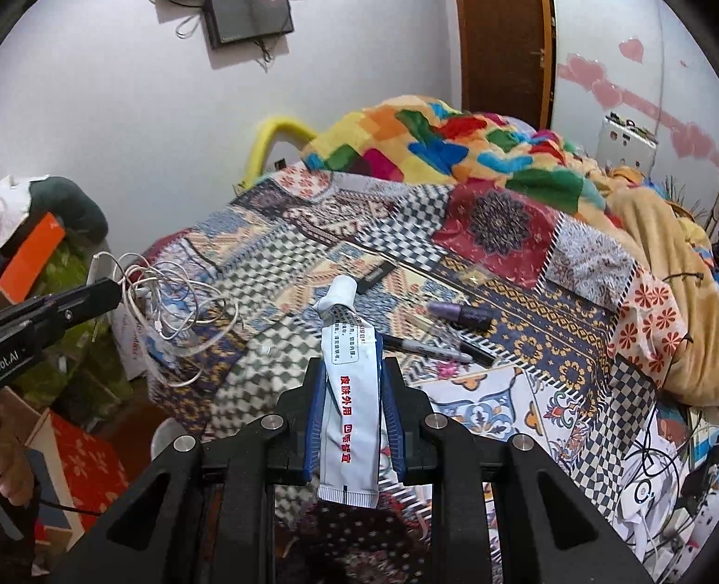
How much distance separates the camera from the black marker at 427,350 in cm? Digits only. 32.7
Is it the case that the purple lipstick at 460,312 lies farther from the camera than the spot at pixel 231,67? Nope
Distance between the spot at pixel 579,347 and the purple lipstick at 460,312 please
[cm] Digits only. 18.4
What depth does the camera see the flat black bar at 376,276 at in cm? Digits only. 42.7
